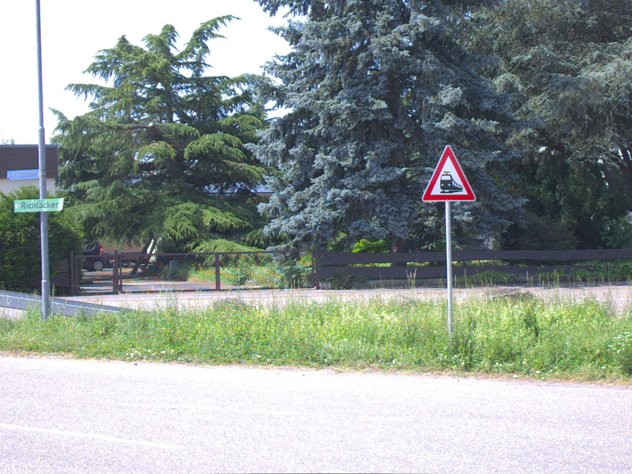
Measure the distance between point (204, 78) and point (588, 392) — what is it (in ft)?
152

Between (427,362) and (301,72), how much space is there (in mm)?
22257

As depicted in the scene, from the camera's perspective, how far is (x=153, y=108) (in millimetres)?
59746

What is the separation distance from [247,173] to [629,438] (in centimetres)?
4783

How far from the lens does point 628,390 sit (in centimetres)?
1499

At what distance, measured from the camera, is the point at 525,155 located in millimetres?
36549

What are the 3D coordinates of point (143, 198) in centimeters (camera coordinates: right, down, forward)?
(-702, -157, 5508)

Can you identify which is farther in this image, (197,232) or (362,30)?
(197,232)

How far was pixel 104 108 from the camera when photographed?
6056cm

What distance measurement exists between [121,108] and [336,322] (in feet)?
141

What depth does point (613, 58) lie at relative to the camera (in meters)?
40.2

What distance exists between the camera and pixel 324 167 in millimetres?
36781

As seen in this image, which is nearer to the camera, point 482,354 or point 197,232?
point 482,354

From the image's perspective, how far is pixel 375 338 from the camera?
18.3 metres

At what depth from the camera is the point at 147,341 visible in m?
19.4

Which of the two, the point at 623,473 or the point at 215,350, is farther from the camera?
the point at 215,350

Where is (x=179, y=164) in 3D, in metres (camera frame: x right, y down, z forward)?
(-6.01, -3.17, 59.53)

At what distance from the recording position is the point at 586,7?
4148cm

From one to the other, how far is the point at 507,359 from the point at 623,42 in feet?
98.6

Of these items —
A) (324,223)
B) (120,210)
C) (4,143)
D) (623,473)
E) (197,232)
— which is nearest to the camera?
(623,473)

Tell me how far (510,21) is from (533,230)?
6.42 meters

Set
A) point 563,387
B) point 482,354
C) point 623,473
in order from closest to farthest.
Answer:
point 623,473 → point 563,387 → point 482,354

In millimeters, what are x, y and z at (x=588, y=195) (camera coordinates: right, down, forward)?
(8106, -1228, 40287)
